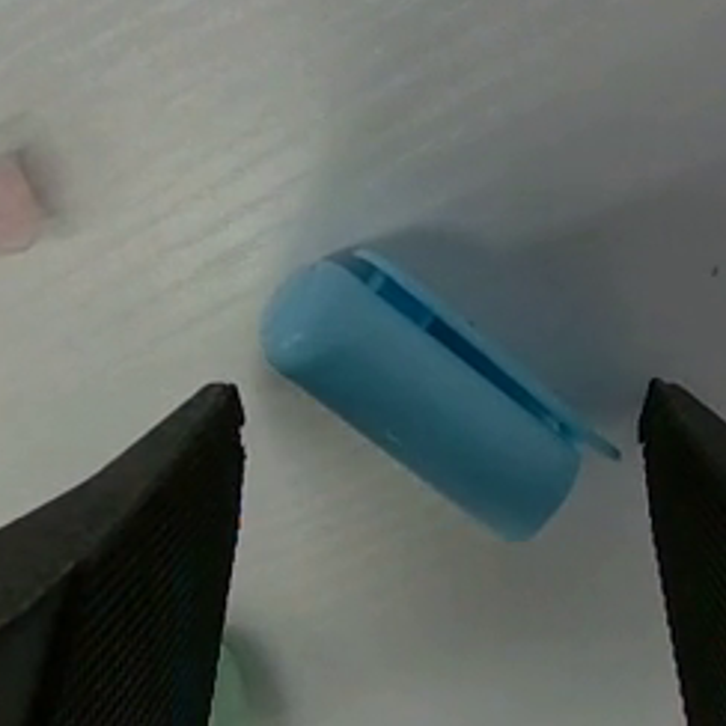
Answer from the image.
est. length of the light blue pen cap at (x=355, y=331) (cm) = 4.3
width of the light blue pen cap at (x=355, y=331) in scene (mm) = 18
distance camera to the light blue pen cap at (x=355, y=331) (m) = 0.138
